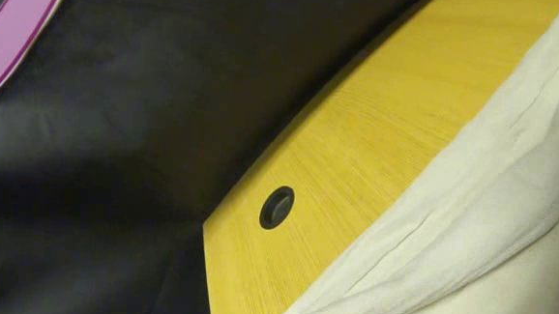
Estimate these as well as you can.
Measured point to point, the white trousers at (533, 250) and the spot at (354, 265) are one hundred nine millimetres apart.
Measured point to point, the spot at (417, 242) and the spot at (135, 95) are three hundred millimetres apart.
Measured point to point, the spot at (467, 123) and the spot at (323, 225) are one hundred forty-one millimetres apart.
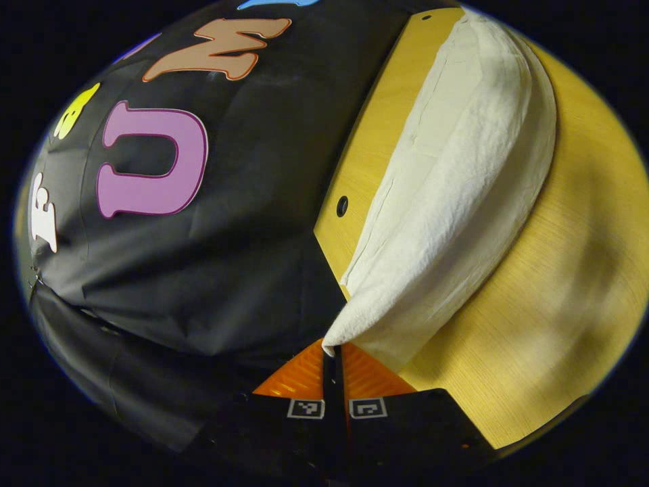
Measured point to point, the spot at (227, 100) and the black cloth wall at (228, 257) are four hundred twenty-two millimetres apart.
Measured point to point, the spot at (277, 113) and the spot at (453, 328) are five hundred twenty-seven millimetres apart.
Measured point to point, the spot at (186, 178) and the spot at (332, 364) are four hundred sixty-three millimetres apart.
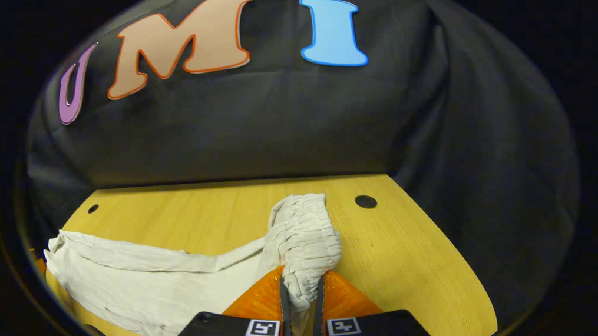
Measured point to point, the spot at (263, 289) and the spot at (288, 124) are four hundred nineteen millimetres apart.
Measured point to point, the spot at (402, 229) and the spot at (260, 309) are three hundred seventy-eight millimetres apart.
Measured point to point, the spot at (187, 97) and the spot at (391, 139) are five hundred eighty-seven millimetres apart.
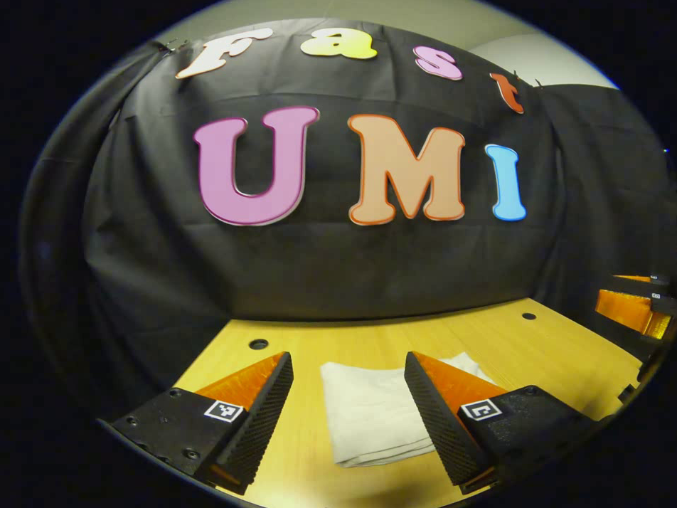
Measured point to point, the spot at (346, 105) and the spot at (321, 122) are eighty millimetres apart.
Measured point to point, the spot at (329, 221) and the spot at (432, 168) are two hundred ninety-one millimetres apart.
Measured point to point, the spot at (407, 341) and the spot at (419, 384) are four hundred ninety-two millimetres apart.
